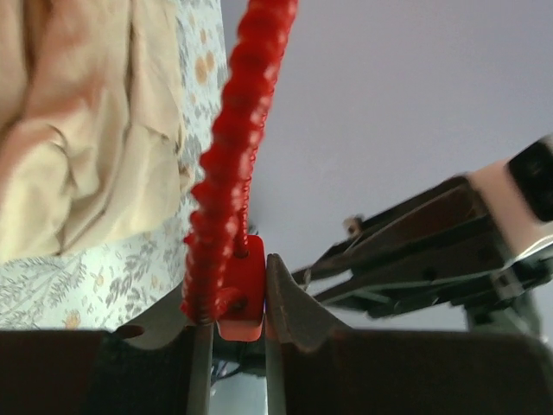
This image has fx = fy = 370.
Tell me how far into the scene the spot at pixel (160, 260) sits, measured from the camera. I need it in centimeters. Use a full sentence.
The scene depth at the spot at pixel (160, 260) is 45.7 cm.
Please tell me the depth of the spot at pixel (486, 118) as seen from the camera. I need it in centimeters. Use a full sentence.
In this image, the depth of the spot at pixel (486, 118) is roughly 65.5 cm.
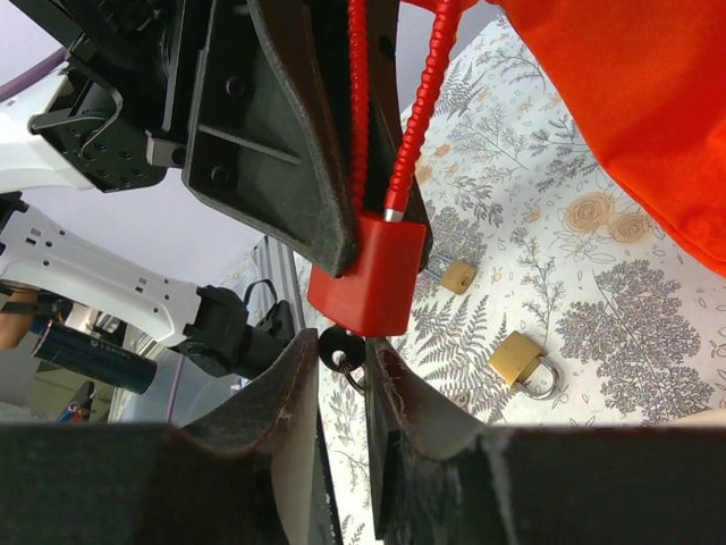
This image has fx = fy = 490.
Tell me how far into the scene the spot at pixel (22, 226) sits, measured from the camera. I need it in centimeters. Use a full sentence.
The scene depth at the spot at pixel (22, 226) is 42.6 cm.
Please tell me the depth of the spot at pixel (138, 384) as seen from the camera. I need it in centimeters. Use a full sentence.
In this image, the depth of the spot at pixel (138, 384) is roughly 91.2 cm.
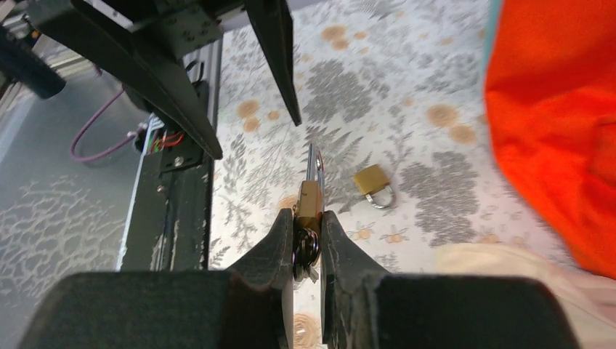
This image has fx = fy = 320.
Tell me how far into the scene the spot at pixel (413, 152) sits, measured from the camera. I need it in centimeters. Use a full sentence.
The scene depth at the spot at pixel (413, 152) is 40.4 cm.
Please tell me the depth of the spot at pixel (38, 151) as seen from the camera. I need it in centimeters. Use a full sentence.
In this image, the depth of the spot at pixel (38, 151) is roughly 60.9 cm.
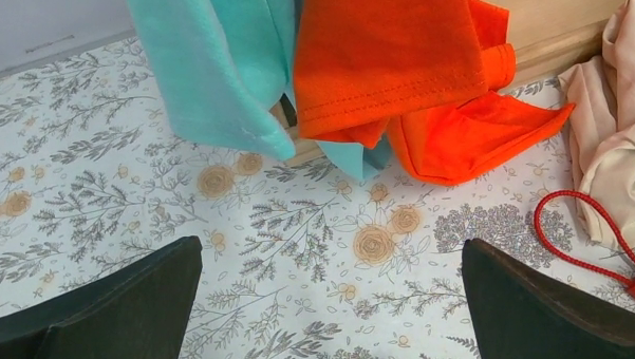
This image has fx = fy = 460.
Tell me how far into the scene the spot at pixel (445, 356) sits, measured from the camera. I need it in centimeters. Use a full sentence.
The scene depth at the spot at pixel (445, 356) is 39.2 cm.
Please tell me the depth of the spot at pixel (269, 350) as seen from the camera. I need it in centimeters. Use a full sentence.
In this image, the depth of the spot at pixel (269, 350) is roughly 41.3 cm.
